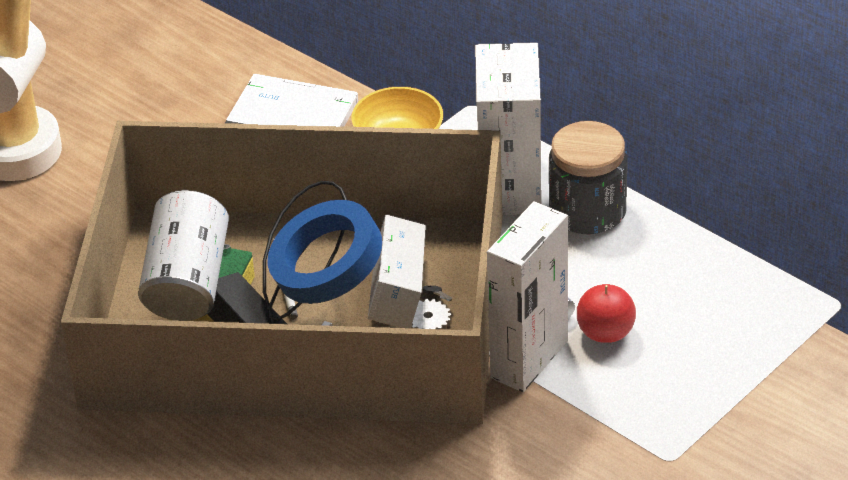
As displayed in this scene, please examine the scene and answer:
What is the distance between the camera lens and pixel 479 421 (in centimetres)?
240.0

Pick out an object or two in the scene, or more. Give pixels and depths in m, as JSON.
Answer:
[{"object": "box", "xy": [528, 296], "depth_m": 2.355}, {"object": "can", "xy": [183, 256], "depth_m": 2.385}]

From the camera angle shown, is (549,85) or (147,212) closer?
(147,212)

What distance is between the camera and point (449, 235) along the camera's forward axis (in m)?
2.600

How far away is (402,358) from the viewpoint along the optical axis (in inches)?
92.54

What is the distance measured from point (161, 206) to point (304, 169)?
0.693 feet

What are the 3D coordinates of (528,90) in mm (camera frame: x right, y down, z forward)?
(107, -153, 2528)

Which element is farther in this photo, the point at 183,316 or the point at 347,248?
the point at 347,248

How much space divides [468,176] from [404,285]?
0.224 m

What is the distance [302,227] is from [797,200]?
732 millimetres

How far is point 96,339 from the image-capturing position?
2.369 meters

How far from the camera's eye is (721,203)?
9.908 feet

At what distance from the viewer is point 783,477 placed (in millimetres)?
2337

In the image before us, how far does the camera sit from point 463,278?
8.368 ft

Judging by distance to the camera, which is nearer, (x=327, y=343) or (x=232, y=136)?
(x=327, y=343)

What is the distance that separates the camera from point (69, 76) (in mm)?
2830

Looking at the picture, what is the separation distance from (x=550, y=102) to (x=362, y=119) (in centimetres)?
47.3

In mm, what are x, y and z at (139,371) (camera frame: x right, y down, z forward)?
(-275, 127, 2394)
